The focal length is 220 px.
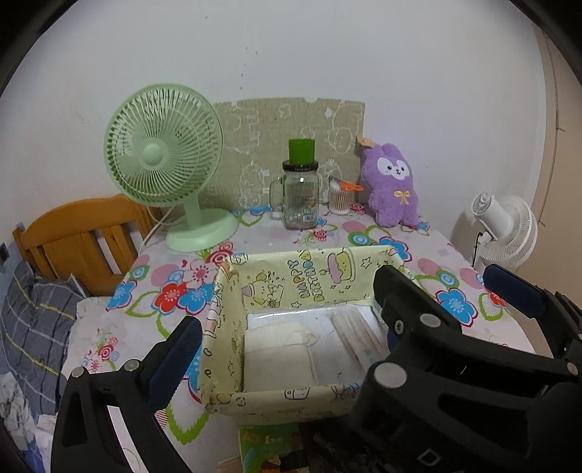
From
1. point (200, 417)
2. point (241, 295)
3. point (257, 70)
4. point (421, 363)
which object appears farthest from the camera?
point (257, 70)

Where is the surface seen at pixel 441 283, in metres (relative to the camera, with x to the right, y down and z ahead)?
(0.259, 0.051, 0.328)

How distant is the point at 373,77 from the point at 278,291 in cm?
55.9

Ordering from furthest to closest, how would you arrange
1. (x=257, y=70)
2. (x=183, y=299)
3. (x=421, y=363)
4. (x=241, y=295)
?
(x=257, y=70) → (x=183, y=299) → (x=241, y=295) → (x=421, y=363)

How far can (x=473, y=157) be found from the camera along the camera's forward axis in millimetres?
546

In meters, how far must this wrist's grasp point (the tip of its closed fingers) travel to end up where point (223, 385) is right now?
0.08

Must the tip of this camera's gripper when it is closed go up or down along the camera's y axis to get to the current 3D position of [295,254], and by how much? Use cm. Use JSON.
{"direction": "up", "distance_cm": 3.5}

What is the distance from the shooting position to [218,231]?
17.90 inches

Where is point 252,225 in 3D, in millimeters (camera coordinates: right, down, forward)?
(-92, -66, 503)

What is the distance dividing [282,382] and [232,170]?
49.6 centimetres

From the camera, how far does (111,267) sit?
0.61 metres

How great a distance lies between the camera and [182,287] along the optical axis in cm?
33.7

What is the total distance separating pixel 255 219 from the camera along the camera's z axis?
20.80 inches

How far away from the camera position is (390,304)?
7.7 centimetres

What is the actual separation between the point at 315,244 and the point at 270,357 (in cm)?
26.6

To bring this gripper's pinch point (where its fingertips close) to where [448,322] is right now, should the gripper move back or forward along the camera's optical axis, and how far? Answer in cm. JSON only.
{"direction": "back", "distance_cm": 7.3}

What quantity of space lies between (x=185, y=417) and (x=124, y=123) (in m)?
0.41

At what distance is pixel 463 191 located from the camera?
0.62 metres

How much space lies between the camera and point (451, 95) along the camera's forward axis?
42.2 centimetres

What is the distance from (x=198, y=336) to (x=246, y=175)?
0.50 meters

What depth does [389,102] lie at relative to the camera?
17.78 inches

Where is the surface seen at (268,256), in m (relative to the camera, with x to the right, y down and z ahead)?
(-0.026, 0.003, 0.237)

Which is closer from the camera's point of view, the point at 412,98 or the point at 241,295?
the point at 241,295

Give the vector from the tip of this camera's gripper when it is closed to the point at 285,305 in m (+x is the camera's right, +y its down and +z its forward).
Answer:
(-0.009, 0.029, 0.141)

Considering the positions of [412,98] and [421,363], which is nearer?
[421,363]

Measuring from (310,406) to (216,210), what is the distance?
49.8cm

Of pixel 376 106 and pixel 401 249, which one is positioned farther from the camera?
pixel 376 106
